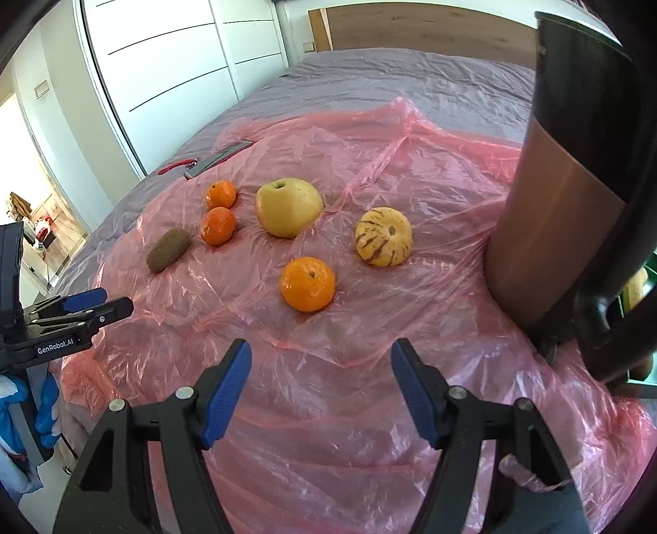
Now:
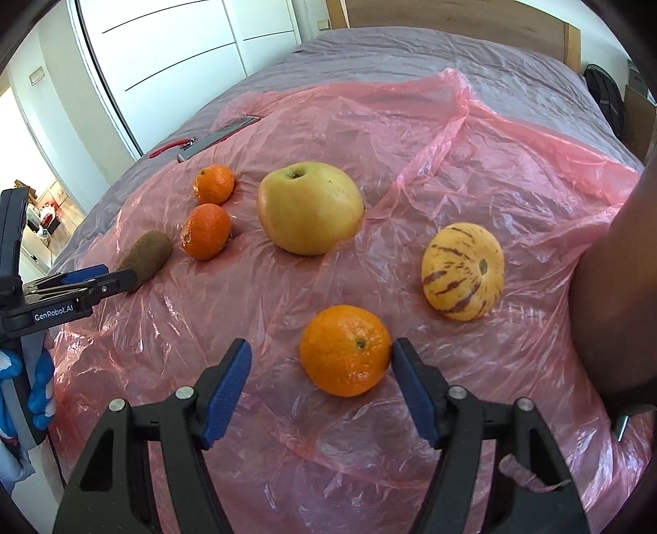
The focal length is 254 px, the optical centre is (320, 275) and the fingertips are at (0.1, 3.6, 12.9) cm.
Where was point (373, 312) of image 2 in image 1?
[324, 261]
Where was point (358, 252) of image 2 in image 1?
[317, 230]
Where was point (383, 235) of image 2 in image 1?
[333, 220]
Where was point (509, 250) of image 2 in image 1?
[422, 225]
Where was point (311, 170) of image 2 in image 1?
[288, 183]
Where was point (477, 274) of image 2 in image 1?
[386, 234]
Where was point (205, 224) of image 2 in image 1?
[219, 219]
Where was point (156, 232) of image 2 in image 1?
[178, 229]
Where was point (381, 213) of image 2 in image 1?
[335, 209]
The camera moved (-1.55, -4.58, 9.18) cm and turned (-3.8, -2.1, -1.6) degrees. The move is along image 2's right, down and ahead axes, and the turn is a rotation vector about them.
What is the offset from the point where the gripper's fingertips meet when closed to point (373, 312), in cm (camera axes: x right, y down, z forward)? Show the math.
Match in image 1: (324, 261)
Lens distortion: small
Corrected for the turn = (324, 261) rotated by (3.8, 2.1, 1.6) degrees = (334, 244)
Disparity in y = 244 - 312 = -68 px
Pixels from centre = 244 - 275 = -31 px
Depth = (focal length · move down - pixels from centre · move ahead) / disparity = (254 · (-4.58) - (-31) · 9.18) / (-68) = (-1163.32 - (-284.58)) / (-68) = -878.74 / (-68) = 12.9 cm
Right of the camera = (x - centre x) · depth / focal length = (373 - 320) · 12.9 / 254 = 2.7 cm
Down from the camera = (y - centre y) · depth / focal length = (312 - 275) · 12.9 / 254 = 1.9 cm
From the fingertips = (right, down, depth) - fingertips = (2.7, 1.9, 12.9) - (0.1, 3.6, 12.9) = (2.6, -1.7, 0.0) cm
Between the fingers? maybe
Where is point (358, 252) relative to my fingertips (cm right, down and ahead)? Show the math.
Match in image 1: (317, 230)
Lens distortion: small
Corrected for the turn = (317, 230) rotated by (3.8, 2.1, 1.6) degrees = (328, 212)
Disparity in y = 212 - 252 = -40 px
Pixels from centre = 212 - 275 = -63 px
Depth = (focal length · move down - pixels from centre · move ahead) / disparity = (254 · (-4.58) - (-63) · 9.18) / (-40) = (-1163.32 - (-578.34)) / (-40) = -584.98 / (-40) = 14.6 cm
Right of the camera = (x - centre x) · depth / focal length = (358 - 320) · 14.6 / 254 = 2.2 cm
Down from the camera = (y - centre y) · depth / focal length = (252 - 275) · 14.6 / 254 = -1.3 cm
From the fingertips = (right, down, depth) - fingertips = (2.2, -1.3, 14.6) - (0.1, 3.6, 12.9) = (2.1, -4.9, 1.7) cm
Between the fingers? no
